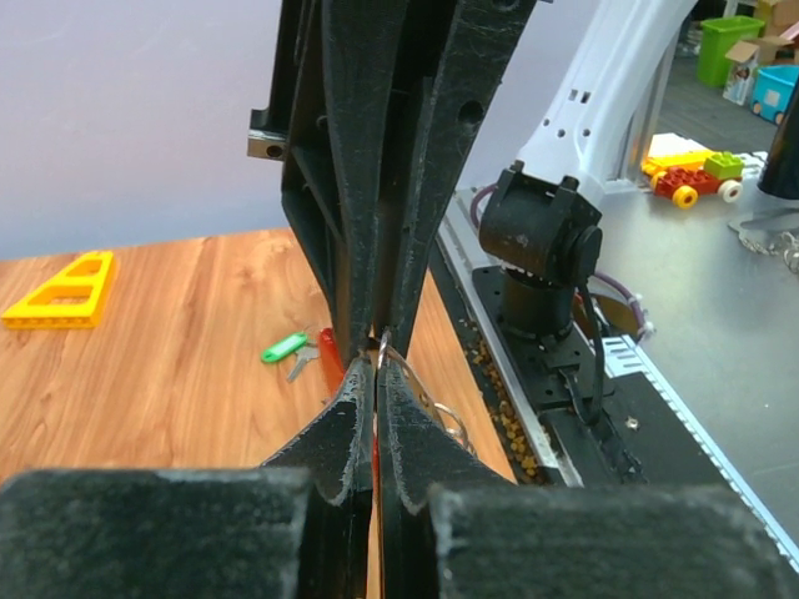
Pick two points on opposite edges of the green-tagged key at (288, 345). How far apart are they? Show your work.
Physical size ≈ 4.7 cm
Opposite edges: (262, 360), (306, 335)
Size in pixels = sqrt((306 - 262)^2 + (360 - 335)^2) = 51 px
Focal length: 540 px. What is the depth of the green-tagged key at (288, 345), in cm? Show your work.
Distance from the camera = focal length * physical size / size in pixels = 540 * 4.7 / 51 = 49.8 cm
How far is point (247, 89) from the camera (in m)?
0.645
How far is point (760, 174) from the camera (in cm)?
71.7
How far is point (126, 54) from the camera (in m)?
0.606
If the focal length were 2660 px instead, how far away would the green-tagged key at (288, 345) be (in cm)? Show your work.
Distance from the camera = focal length * physical size / size in pixels = 2660 * 4.7 / 51 = 245.1 cm
